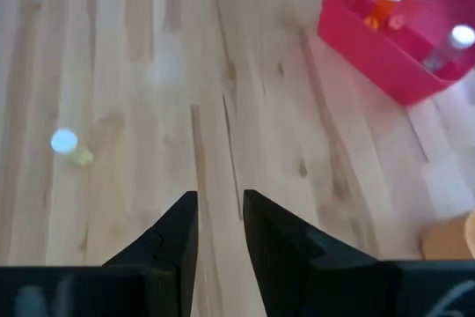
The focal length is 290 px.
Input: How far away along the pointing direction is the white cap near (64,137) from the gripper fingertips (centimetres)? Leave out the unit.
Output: 19
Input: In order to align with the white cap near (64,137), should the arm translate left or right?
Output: left
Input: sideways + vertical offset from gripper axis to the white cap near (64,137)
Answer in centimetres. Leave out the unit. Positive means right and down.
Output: (-15, 3)
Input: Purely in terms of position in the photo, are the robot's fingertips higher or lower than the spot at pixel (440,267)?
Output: higher
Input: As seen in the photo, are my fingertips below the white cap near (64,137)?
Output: yes
